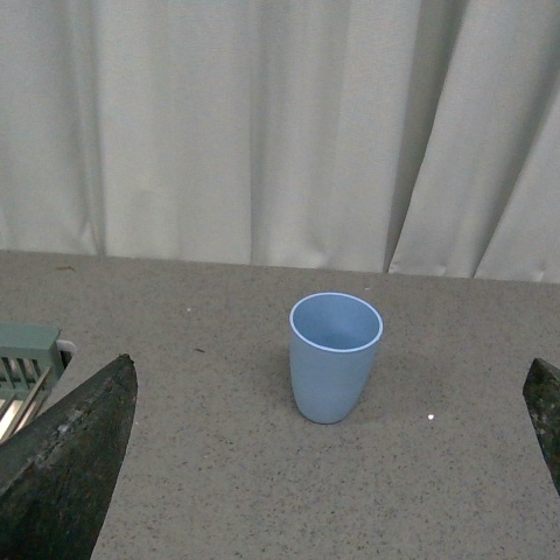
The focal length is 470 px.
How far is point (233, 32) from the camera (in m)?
0.491
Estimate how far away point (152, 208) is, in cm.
61.2
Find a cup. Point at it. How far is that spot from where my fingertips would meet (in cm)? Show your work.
Where the fingertips would meet: at (331, 372), depth ≈ 10.2 cm
Cup: at (335, 327), depth ≈ 43.9 cm
Ahead = object depth - fingertip depth = 43.9 - 10.2 = 33.7 cm
Right of the fingertips ≈ 3.8 cm
Down from the fingertips ≈ 1.9 cm
Distance = √(ahead² + right² + down²) = √(33.7² + 3.8² + 1.9²) = 34.0 cm
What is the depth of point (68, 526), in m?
0.075
